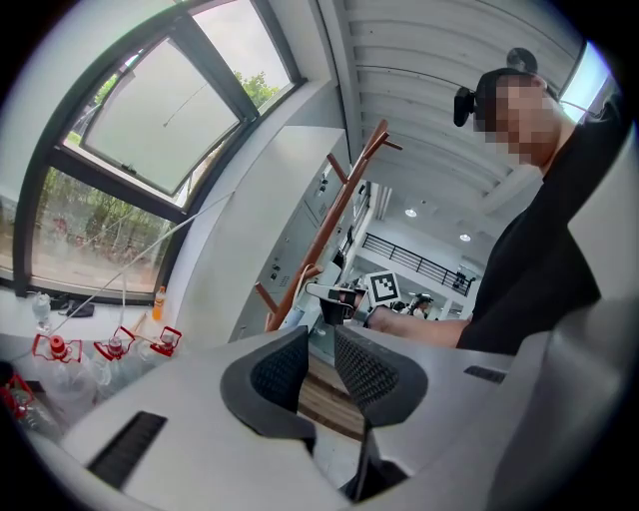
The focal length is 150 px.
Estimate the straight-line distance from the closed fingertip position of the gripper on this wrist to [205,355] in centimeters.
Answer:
8.5

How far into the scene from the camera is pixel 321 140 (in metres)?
0.671

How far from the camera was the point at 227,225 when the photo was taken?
70.0 cm

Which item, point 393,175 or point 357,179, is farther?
point 393,175

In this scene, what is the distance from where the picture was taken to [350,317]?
307mm

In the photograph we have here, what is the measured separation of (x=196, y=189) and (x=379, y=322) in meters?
1.207

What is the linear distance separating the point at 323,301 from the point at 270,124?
1.219 m

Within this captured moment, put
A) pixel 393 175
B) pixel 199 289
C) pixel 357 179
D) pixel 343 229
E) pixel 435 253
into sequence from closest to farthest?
pixel 357 179, pixel 199 289, pixel 343 229, pixel 393 175, pixel 435 253

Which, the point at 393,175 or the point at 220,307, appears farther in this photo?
the point at 393,175

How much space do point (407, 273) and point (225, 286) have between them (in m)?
6.151

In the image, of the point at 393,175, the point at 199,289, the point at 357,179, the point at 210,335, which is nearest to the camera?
the point at 357,179

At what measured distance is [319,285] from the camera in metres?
0.321

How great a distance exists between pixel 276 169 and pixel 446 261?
658.4cm

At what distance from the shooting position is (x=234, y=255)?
2.098 ft

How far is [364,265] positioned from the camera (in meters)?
5.878

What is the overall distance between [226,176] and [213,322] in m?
0.870

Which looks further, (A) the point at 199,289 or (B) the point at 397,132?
(B) the point at 397,132

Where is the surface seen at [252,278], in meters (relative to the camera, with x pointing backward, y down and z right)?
(-0.588, 0.101, -0.281)

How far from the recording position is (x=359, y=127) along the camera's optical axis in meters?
1.543

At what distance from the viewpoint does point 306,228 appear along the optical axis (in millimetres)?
765

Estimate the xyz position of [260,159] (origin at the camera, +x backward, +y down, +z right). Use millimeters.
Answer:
(-760, -558, -350)

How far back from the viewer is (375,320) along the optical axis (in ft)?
0.904

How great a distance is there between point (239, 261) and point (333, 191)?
658 millimetres

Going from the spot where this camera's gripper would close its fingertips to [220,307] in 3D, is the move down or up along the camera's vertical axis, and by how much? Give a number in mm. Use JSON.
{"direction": "down", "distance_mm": 194}

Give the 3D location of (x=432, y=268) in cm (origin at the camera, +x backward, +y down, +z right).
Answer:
(-522.7, 58.1, 453.0)

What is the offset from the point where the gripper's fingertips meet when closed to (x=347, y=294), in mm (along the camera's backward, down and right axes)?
(-192, 30, 50)

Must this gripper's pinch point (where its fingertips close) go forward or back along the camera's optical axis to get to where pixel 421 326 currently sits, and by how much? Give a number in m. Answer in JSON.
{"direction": "forward", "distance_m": 0.138}
